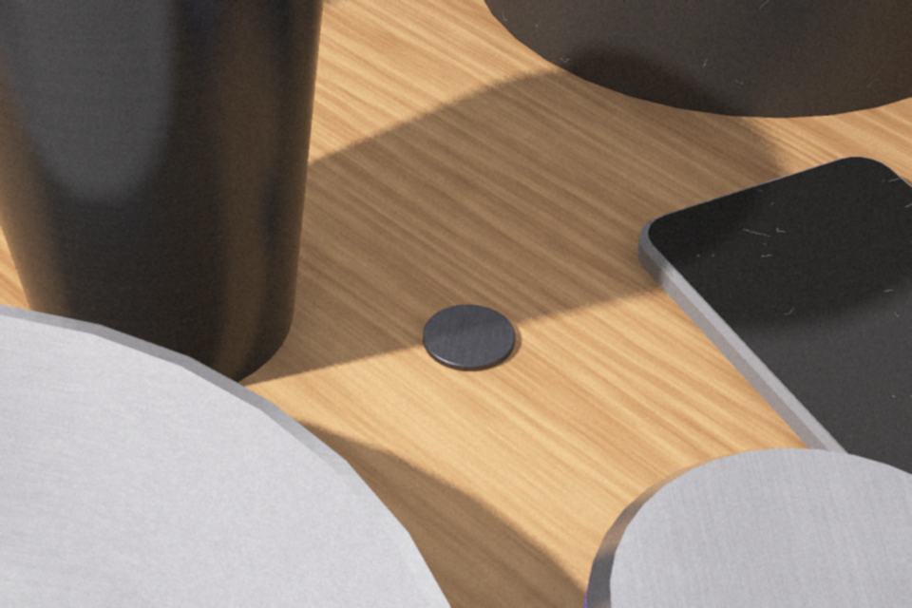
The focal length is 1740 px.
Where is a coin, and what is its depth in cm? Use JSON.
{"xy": [468, 337], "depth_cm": 40.9}
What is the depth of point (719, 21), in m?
0.464
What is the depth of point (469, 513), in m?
0.370
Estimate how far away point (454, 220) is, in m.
0.446
